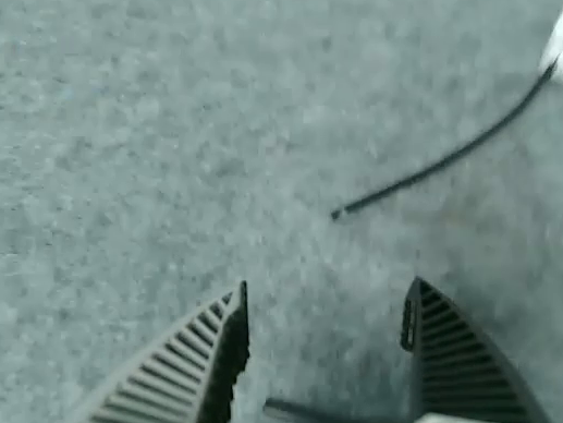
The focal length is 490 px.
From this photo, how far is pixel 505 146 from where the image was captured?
0.719ft

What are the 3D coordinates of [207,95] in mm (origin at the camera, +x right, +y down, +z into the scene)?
(-36, -57, 243)

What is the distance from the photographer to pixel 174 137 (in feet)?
0.76

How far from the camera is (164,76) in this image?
9.90 inches

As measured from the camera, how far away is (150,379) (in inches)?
3.60

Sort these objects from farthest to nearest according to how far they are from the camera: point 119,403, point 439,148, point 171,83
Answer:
1. point 171,83
2. point 439,148
3. point 119,403

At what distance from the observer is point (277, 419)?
0.17 meters

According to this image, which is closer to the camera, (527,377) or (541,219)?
(527,377)

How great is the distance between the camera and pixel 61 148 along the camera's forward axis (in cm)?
23.2

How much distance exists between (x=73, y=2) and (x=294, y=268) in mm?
207

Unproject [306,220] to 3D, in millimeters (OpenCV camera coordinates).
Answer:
(11, 4, 206)

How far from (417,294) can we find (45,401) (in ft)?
0.46

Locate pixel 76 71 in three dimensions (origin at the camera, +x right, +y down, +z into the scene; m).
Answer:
(-0.105, -0.072, 0.257)

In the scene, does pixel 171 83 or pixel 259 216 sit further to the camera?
pixel 171 83

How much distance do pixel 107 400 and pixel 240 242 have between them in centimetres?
11.9

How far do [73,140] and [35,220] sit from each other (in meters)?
0.04

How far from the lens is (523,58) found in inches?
9.65

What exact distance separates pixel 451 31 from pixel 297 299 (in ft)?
0.55

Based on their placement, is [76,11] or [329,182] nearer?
[329,182]

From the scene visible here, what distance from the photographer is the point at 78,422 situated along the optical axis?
0.266ft

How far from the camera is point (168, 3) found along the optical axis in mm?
279

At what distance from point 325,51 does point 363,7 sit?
0.04m

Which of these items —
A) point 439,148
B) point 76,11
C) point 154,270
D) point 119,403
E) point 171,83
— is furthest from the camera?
point 76,11
